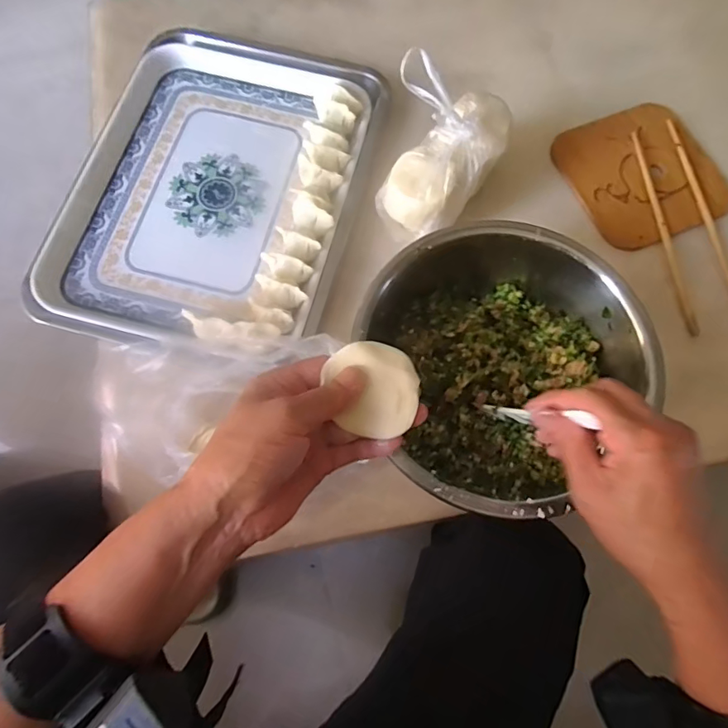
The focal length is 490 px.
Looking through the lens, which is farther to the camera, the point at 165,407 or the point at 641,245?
the point at 641,245

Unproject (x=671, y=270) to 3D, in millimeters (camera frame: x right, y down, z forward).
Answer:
(317, -96, 507)

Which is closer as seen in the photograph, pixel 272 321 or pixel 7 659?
pixel 7 659

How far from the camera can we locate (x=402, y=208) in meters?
0.45

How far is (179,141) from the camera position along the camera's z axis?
1.773ft

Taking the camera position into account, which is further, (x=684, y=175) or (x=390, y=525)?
(x=684, y=175)

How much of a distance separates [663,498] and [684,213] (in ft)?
1.35

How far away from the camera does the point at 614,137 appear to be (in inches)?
21.78

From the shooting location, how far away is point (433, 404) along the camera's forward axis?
0.43 metres

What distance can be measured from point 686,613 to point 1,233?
5.440 ft

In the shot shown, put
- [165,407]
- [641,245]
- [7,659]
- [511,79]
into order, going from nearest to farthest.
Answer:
[7,659] < [165,407] < [641,245] < [511,79]

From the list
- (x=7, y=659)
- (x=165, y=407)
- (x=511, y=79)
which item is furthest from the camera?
(x=511, y=79)

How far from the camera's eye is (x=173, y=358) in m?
0.42

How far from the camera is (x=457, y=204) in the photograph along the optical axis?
17.94 inches

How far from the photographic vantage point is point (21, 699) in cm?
22.2

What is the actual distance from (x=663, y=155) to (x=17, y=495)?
36.15 inches

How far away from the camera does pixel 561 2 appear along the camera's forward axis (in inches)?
24.64

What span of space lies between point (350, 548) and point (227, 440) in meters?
0.58

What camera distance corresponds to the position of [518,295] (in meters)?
0.45

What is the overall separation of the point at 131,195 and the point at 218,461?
384 mm

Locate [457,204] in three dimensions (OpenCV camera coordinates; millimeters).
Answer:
(87, -148, 456)

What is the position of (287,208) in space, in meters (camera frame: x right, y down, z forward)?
(-0.080, -0.161, 0.512)

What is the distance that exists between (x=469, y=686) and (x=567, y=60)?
689 mm
